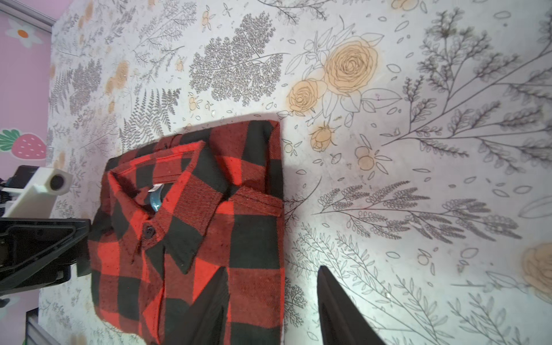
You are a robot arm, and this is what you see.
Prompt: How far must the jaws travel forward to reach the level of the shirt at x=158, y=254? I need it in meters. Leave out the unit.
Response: 0.067

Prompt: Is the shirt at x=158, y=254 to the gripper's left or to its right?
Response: left

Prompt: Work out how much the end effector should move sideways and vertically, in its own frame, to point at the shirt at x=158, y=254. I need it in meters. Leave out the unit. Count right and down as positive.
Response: -0.105, 0.061

